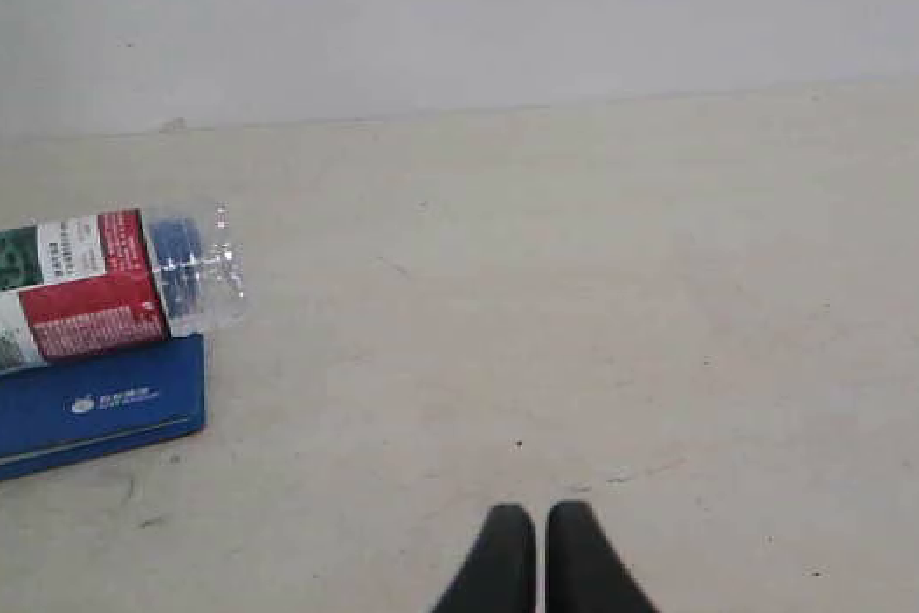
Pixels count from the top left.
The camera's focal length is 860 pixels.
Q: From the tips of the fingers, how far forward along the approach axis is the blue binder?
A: About 24.0cm
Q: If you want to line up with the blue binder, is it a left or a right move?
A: Left
